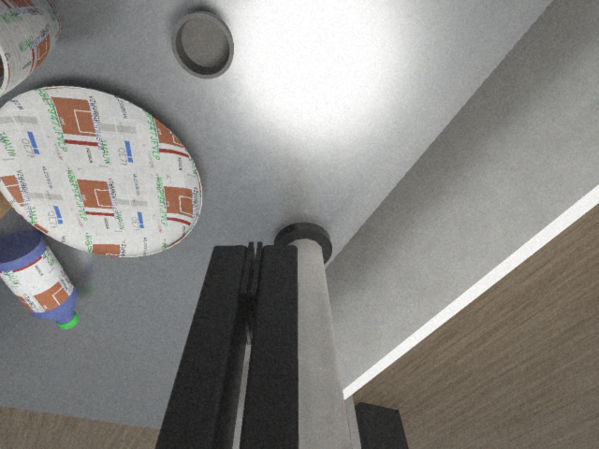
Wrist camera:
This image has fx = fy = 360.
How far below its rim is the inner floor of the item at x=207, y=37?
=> about 2cm
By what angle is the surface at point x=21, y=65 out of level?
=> about 88 deg
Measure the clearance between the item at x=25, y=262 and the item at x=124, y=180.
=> about 1cm
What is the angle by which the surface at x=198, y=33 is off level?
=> about 0 deg
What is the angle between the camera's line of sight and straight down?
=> about 40 deg
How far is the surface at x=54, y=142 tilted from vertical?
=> about 90 deg
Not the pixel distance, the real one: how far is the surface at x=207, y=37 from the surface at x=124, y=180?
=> about 21cm
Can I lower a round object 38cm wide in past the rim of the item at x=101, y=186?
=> no
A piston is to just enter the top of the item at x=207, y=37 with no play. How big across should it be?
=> about 5cm
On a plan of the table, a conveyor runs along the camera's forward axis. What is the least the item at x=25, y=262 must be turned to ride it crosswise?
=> about 88 deg
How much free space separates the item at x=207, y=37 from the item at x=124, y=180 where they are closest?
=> about 7cm
